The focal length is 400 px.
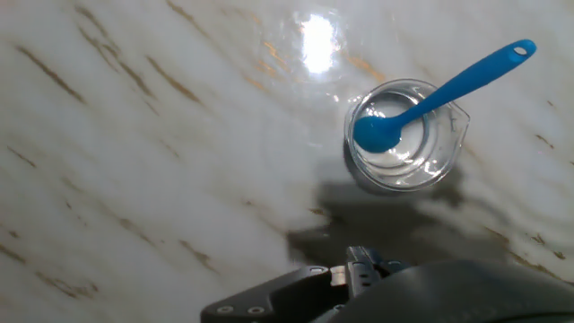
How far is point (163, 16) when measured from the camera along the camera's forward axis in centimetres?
41.0

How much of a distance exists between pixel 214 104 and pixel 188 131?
0.040 m

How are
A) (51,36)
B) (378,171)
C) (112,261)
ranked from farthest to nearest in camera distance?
(112,261)
(51,36)
(378,171)

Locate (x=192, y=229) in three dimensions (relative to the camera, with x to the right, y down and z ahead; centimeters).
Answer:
(-10.9, 7.1, 43.9)

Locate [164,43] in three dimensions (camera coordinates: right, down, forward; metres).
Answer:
(-0.130, -0.122, 0.414)

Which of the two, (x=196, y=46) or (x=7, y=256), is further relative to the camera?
(x=7, y=256)

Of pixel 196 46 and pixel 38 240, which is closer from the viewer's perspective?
pixel 196 46

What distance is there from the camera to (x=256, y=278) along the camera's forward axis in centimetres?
44.1

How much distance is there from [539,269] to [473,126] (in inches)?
6.49

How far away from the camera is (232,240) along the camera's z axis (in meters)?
0.438

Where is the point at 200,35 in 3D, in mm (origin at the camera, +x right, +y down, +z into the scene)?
(-93, -129, 410)

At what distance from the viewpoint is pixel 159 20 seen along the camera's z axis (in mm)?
410

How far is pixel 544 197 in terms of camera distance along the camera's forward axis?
0.411 metres

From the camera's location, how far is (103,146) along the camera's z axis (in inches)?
17.06

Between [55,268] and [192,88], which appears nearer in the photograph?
[192,88]

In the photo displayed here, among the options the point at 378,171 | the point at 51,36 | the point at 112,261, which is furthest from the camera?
the point at 112,261

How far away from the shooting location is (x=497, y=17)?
39.2 centimetres

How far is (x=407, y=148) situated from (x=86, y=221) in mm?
349

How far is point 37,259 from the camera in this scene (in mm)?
455

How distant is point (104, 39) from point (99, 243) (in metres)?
0.219

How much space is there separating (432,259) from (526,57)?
25.1 centimetres

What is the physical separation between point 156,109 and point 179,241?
144 mm

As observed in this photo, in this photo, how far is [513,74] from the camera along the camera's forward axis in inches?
15.69
